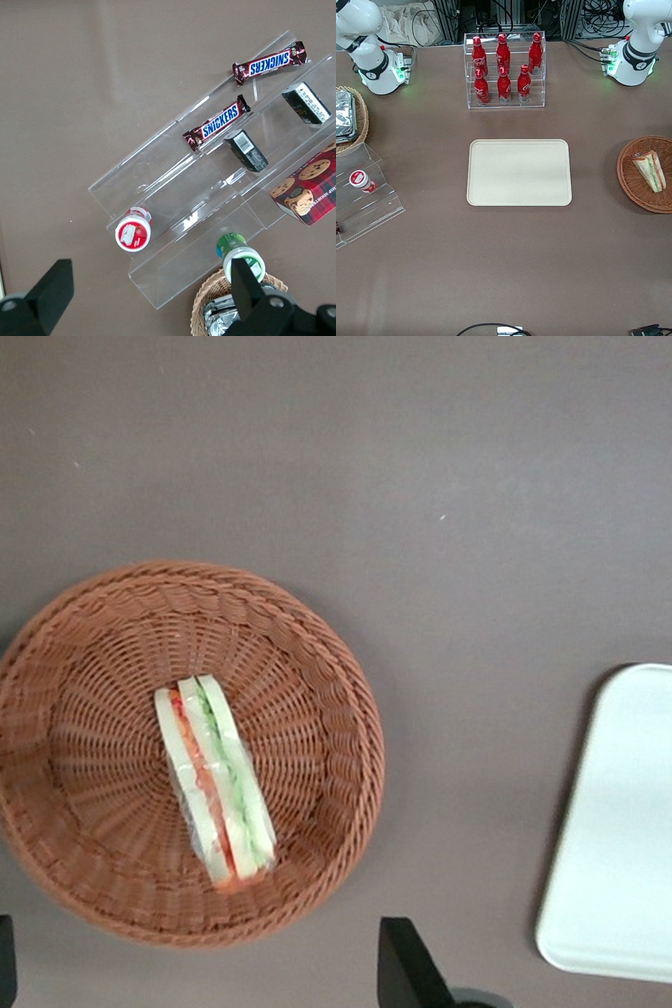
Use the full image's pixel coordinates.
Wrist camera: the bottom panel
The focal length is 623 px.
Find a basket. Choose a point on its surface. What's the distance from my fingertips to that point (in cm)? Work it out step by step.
Where the fingertips would meet: at (201, 925), depth ~ 16.3 cm
Basket: at (53, 677), depth ~ 46.9 cm
Ahead = object depth - fingertip depth = 46.9 - 16.3 = 30.6 cm
Right of the fingertips ~ -13.5 cm
Down from the fingertips ~ -9.0 cm
Distance = sqrt(ahead**2 + right**2 + down**2) = sqrt(30.6**2 + (-13.5)**2 + (-9.0)**2) = 34.6 cm
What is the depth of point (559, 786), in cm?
49.1
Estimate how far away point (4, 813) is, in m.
0.465
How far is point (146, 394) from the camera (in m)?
0.432
